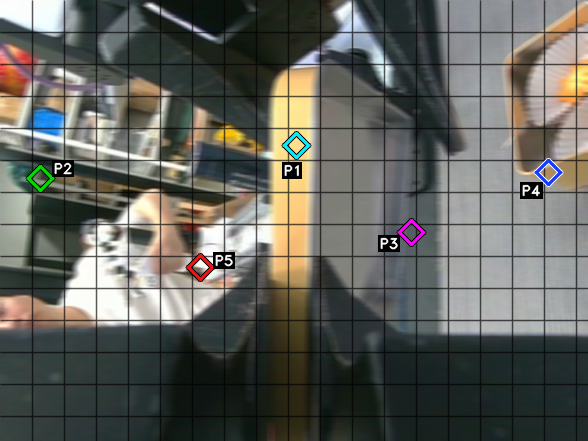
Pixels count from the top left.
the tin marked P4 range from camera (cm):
31.9
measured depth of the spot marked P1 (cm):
10.8
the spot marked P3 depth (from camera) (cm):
51.8
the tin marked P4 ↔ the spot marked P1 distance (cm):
28.4
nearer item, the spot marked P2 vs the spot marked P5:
spot marked P5
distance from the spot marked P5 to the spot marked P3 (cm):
82.2
